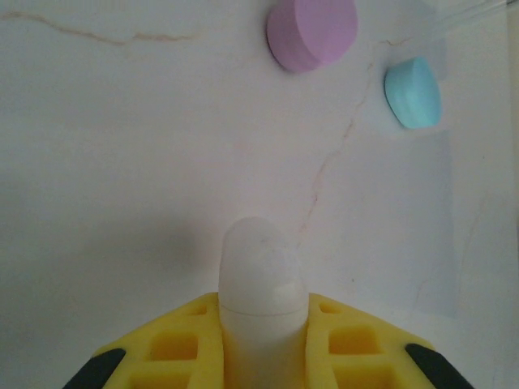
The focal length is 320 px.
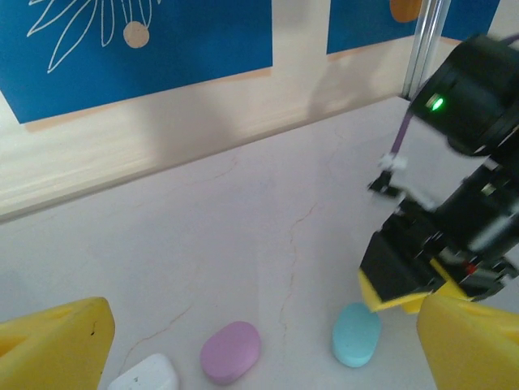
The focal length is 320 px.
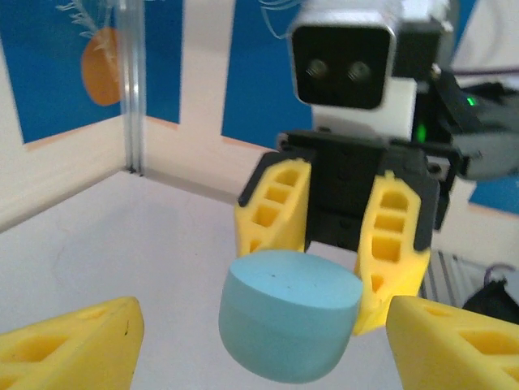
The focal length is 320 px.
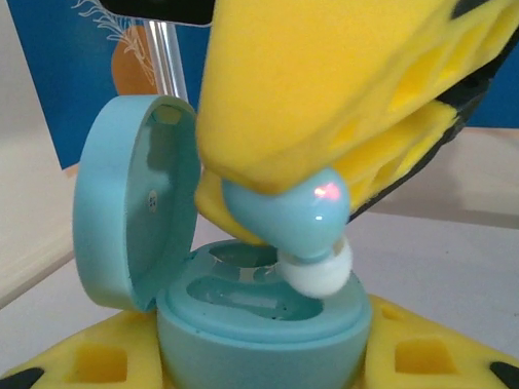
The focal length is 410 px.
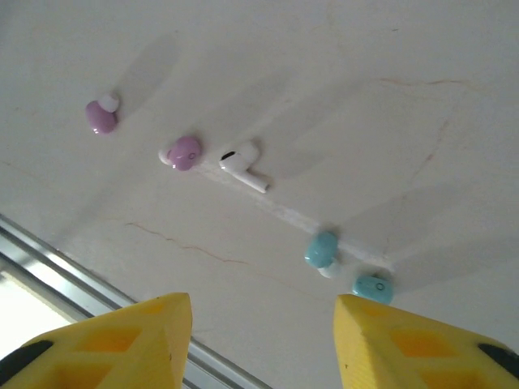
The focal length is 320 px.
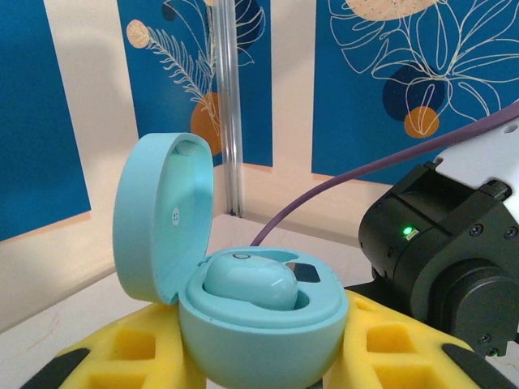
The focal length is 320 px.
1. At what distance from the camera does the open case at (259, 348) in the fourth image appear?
60mm
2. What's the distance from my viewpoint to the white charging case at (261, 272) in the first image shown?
69mm
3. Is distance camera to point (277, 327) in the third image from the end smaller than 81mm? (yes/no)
yes
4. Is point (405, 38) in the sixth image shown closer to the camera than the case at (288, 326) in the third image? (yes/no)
no
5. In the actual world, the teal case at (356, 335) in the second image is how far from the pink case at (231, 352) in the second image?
120mm
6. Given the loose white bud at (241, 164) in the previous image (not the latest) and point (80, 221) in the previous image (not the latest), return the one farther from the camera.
point (80, 221) in the previous image (not the latest)
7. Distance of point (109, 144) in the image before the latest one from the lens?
216mm
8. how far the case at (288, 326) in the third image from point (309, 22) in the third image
110mm
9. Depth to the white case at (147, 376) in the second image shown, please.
281mm
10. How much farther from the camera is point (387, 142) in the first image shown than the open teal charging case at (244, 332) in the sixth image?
190mm
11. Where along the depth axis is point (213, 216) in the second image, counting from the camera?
470mm
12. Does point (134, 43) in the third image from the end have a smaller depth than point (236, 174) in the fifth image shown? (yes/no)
no
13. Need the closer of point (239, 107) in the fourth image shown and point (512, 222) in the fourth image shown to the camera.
point (239, 107) in the fourth image shown
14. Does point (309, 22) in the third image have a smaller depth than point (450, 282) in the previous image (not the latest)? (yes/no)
yes
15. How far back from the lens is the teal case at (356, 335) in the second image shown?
303mm
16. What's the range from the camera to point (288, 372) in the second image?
297mm
